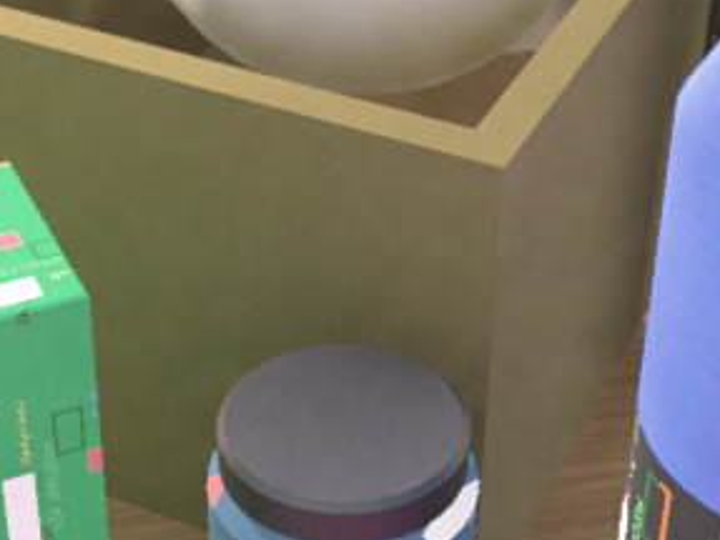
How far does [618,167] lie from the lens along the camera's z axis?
0.606 metres

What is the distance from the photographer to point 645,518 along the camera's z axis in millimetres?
431

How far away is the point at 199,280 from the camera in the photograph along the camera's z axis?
1.825 ft

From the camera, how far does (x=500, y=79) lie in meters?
0.751

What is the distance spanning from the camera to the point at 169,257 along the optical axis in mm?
557

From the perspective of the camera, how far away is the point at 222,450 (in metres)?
0.476

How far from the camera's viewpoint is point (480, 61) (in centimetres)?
67.7
